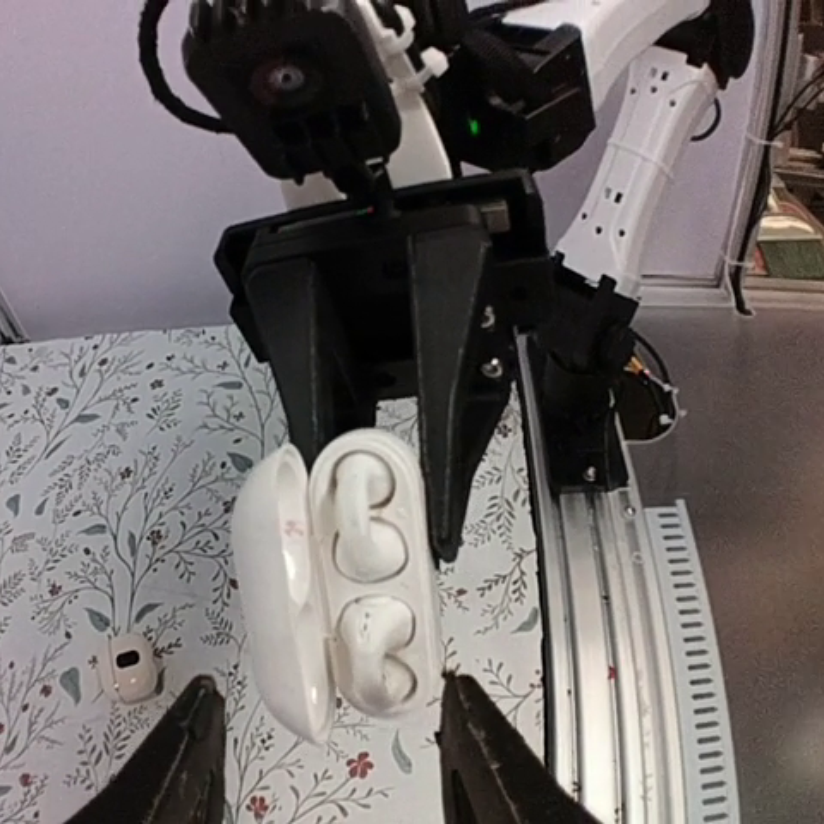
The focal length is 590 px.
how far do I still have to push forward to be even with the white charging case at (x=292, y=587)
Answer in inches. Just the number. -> 0.8
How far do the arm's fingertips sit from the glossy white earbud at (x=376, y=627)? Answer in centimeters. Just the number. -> 2.3
